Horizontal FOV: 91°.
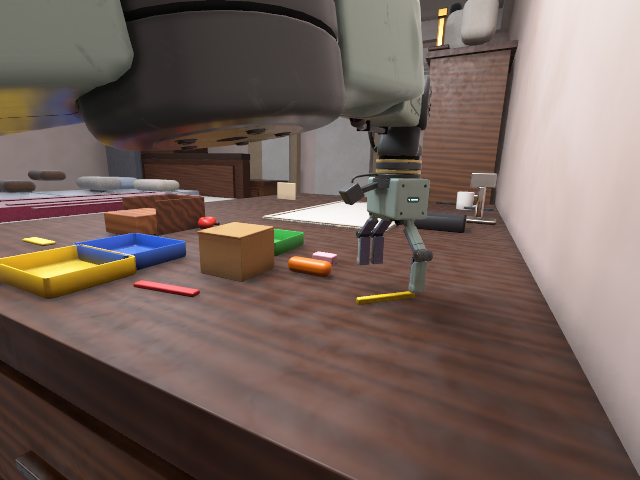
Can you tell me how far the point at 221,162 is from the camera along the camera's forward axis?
418.1 cm

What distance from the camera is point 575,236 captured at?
403 millimetres

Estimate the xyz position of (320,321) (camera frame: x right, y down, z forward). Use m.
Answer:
(0.001, 0.108, 0.416)

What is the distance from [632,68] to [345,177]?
4438mm

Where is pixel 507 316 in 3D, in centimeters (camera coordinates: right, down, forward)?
(26.5, 10.8, 44.4)

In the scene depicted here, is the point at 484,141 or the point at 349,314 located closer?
the point at 349,314

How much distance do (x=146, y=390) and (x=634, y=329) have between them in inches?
16.22

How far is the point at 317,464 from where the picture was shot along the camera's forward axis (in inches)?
8.49

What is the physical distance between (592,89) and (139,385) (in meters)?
0.63

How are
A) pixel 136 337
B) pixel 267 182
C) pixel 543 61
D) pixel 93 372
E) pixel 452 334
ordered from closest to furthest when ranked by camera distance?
pixel 93 372
pixel 136 337
pixel 452 334
pixel 543 61
pixel 267 182

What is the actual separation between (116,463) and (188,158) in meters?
4.54

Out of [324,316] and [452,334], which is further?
[324,316]

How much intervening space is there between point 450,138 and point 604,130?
1972 millimetres

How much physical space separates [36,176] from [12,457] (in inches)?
163.11

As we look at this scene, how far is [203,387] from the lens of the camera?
11.27 inches

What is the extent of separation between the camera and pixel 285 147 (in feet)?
16.49

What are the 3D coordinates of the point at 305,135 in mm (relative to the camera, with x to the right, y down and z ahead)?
(-235, -1694, 5094)

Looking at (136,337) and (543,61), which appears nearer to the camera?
(136,337)

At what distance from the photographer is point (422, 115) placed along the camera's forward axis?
39.7 cm

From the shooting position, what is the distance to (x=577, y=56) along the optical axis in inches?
19.91

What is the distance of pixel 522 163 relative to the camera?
992 mm

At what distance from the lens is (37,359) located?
1.279 feet

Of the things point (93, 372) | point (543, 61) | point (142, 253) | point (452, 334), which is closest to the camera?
point (93, 372)
